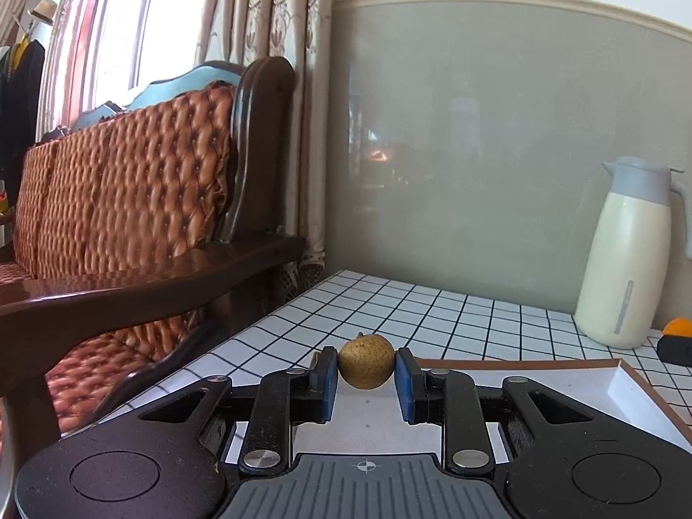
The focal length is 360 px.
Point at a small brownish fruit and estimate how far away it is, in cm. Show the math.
Pixel: (365, 359)
Endpoints: (343, 378), (390, 344)
Size in the image = √((390 − 343)² + (378 − 344)²) = 58 px
Physical size ≈ 2.2 cm
Depth = focal length × physical size ÷ size in the image = 360 × 2.2 ÷ 58 = 13.7 cm
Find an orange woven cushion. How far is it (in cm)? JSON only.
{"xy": [90, 370], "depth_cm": 50.2}
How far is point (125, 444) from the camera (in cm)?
5.5
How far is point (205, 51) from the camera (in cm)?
63.5
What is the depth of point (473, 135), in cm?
57.0
